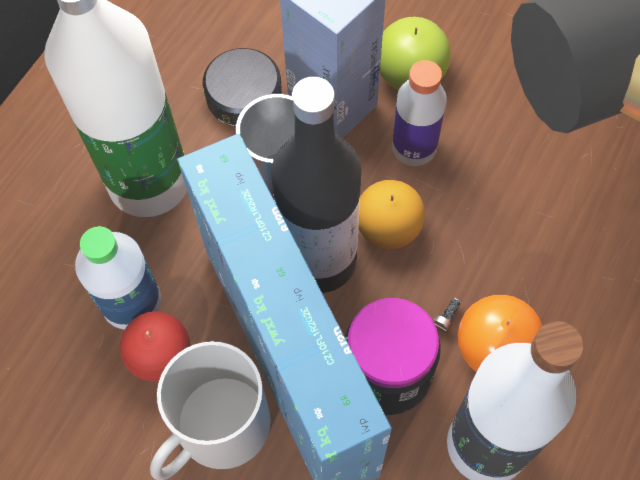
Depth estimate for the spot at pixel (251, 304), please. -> 70.7 centimeters
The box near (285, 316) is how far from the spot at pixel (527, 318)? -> 25.4 centimeters
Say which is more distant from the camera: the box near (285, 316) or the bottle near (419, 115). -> The bottle
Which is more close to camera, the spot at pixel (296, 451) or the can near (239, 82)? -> The spot at pixel (296, 451)
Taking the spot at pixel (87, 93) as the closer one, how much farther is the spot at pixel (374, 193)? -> 15.1 centimeters
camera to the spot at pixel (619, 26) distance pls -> 59.3 centimeters
